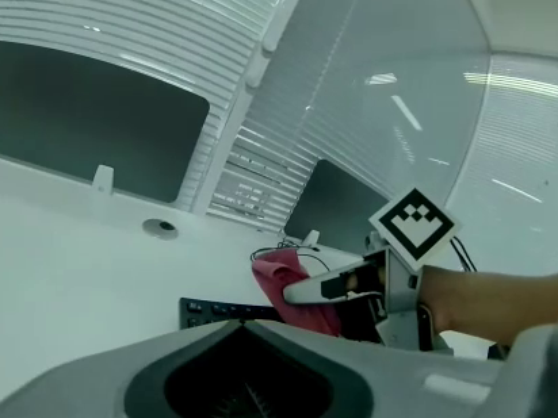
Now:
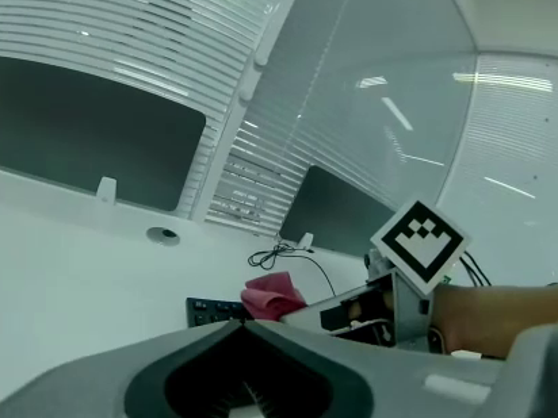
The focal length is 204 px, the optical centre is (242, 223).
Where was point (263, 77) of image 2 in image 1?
[271, 65]
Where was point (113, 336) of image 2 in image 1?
[99, 335]
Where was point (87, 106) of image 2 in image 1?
[86, 91]
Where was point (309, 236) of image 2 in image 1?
[315, 233]
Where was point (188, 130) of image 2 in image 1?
[191, 117]
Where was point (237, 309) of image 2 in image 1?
[236, 310]
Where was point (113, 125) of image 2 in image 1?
[112, 111]
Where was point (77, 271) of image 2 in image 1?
[67, 262]
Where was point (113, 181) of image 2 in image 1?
[110, 170]
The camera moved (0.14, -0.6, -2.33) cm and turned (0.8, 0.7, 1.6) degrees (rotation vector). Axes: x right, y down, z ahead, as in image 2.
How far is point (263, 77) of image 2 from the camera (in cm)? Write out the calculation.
Match in image 1: (271, 65)
Lens distortion: too large to triangulate
Estimated depth ~ 45.4 cm
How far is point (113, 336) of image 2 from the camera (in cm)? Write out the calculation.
Match in image 1: (99, 335)
Lens distortion: too large to triangulate
Estimated depth ~ 17.0 cm
